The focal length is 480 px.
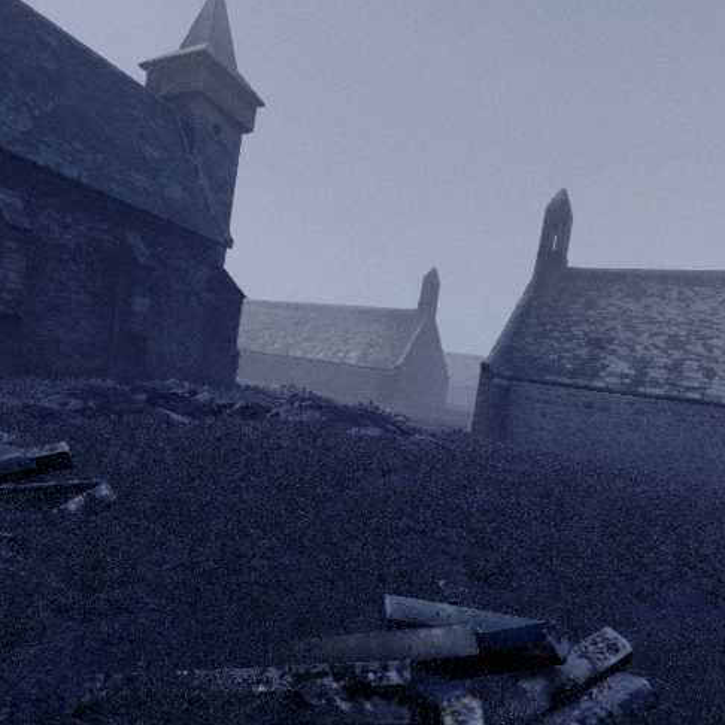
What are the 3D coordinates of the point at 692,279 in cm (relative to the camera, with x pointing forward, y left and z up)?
(2302, -1521, 368)

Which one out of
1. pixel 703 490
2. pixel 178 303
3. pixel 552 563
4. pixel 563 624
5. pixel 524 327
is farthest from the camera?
pixel 524 327

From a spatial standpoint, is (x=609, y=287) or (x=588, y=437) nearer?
(x=588, y=437)

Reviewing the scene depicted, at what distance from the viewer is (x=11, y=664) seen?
230 cm

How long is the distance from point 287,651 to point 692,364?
20776mm

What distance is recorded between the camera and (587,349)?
67.5 ft

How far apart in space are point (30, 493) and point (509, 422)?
60.9 feet

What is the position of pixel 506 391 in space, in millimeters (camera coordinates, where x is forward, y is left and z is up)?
(20126, -5982, -1317)

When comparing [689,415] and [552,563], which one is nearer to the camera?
[552,563]

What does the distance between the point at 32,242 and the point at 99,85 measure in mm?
8286

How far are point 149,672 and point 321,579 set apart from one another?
160 centimetres

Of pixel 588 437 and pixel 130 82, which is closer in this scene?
pixel 588 437

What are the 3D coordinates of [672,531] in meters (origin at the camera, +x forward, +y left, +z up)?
(6.94, -4.51, -2.50)

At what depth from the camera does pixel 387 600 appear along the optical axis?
3.00m

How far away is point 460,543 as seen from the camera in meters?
5.35

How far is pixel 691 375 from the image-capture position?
59.8ft

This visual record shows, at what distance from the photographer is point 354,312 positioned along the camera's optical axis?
4956 centimetres

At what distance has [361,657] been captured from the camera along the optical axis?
8.09 ft

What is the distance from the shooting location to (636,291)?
23.1 meters

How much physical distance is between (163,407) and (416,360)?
3309 cm

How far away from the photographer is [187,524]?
4.02 m

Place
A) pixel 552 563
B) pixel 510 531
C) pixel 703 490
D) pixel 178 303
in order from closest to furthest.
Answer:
1. pixel 552 563
2. pixel 510 531
3. pixel 703 490
4. pixel 178 303

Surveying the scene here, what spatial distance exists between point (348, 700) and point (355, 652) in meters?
0.43
